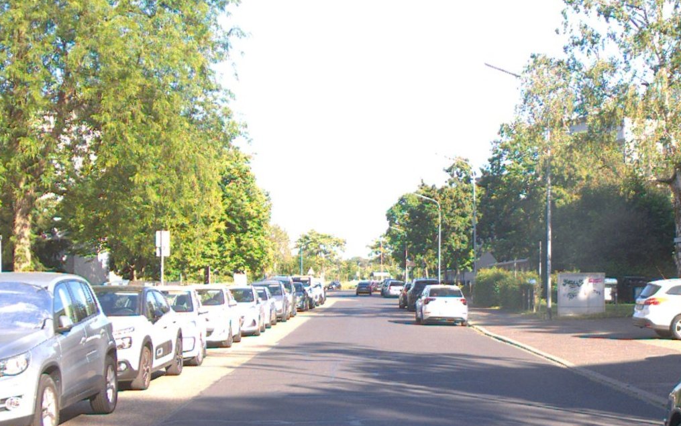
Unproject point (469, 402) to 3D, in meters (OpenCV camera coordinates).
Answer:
(1.65, 2.30, 13.67)

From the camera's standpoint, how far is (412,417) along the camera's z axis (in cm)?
1201

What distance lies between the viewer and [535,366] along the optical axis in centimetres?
1945

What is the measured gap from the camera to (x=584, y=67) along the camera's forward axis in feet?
142

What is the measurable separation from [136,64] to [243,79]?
28.5 ft

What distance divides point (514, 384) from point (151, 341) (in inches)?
214

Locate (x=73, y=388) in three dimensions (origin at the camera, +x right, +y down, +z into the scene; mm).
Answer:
(-2743, 1723, 11239)

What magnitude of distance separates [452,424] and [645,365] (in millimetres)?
9316

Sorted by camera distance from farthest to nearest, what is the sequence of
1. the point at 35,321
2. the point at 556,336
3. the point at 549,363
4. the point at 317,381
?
the point at 556,336 > the point at 549,363 > the point at 317,381 > the point at 35,321

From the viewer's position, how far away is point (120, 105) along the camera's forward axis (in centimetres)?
3489

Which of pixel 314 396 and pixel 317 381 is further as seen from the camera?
pixel 317 381

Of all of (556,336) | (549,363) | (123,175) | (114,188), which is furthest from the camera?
(123,175)

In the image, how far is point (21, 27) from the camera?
34408mm

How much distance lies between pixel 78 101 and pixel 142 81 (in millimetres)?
4128

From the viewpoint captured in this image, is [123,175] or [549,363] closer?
[549,363]

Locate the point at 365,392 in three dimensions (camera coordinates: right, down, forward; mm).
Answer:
(346, 2363, 14925)

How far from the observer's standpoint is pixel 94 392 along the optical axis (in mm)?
12085

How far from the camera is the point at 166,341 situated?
56.2 feet

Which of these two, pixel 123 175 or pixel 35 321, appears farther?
pixel 123 175

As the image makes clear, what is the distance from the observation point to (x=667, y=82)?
1648 inches

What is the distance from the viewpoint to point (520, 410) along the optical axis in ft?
41.9

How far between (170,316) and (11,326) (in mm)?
7070

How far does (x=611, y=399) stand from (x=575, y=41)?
30912 mm
